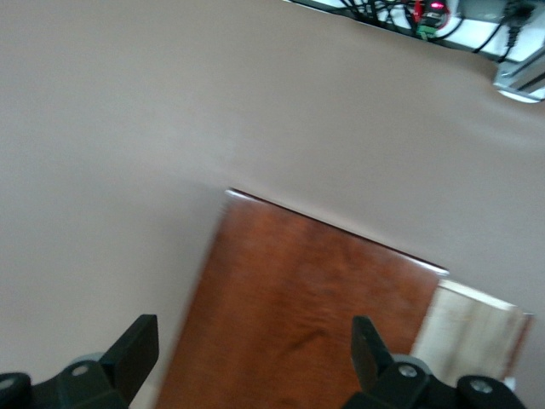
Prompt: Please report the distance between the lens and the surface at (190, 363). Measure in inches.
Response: 15.5 in

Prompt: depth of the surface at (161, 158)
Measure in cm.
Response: 62.5 cm

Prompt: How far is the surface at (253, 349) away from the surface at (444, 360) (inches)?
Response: 14.3 in

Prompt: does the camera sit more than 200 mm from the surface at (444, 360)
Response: yes

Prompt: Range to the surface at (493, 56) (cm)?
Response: 54.1 cm

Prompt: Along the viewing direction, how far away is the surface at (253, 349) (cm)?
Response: 38.1 cm

